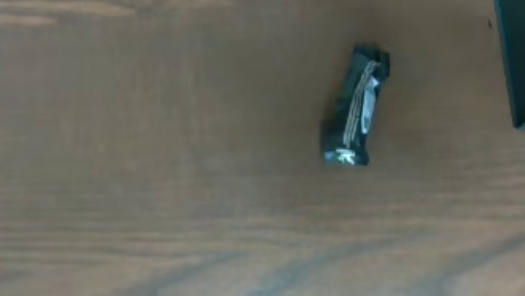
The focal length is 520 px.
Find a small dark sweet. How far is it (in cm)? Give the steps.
Position in the image: (347, 126)
Opposite edges: (341, 163), (369, 45)
Size in the image = √((369 - 341)² + (163 - 45)²) = 121 px
Actual size ≈ 8.3 cm
Distance from the camera = focal length · actual size / size in the image = 520 · 8.3 / 121 = 35.7 cm
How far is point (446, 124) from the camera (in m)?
0.355
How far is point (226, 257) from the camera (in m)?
0.341
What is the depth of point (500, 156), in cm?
34.9
